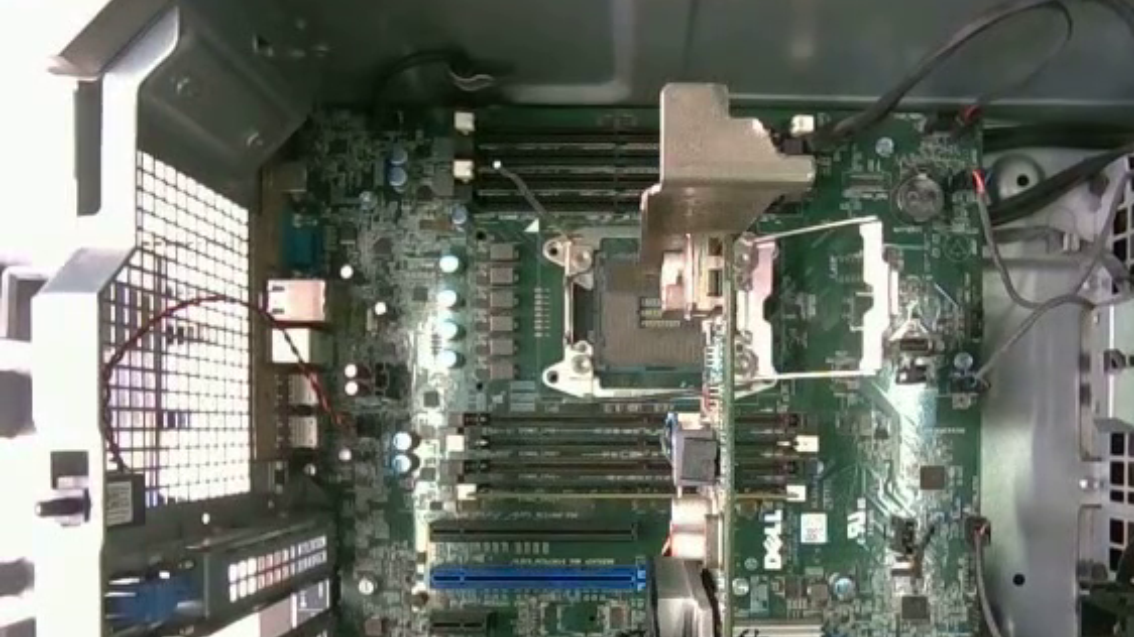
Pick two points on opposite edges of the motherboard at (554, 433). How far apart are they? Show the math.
True size ≈ 29.8 cm
Edges: (288, 440), (976, 423)
Size in pixels = √((976 − 288)² + (440 − 423)²) = 688 px
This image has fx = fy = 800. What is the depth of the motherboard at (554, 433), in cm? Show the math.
Depth = focal length × true size ÷ size in pixels = 800 × 29.8 ÷ 688 = 34.7 cm
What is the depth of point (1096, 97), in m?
0.340
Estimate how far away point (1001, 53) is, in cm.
30.0
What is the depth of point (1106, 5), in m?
0.258
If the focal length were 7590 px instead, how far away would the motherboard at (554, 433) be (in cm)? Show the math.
Depth = focal length × true size ÷ size in pixels = 7590 × 29.8 ÷ 688 = 328.8 cm
